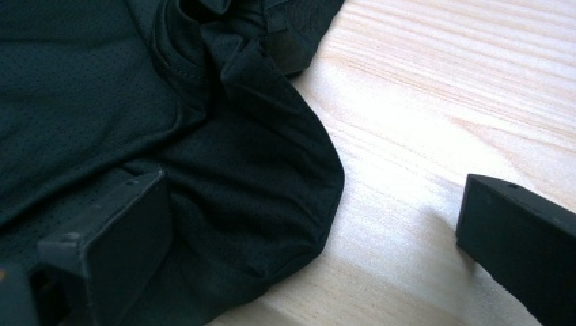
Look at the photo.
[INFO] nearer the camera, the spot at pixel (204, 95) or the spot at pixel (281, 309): The spot at pixel (281, 309)
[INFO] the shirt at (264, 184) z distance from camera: 10.1 centimeters
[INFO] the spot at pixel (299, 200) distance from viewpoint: 9.9 centimeters
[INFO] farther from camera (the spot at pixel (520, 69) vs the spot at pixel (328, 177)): The spot at pixel (520, 69)
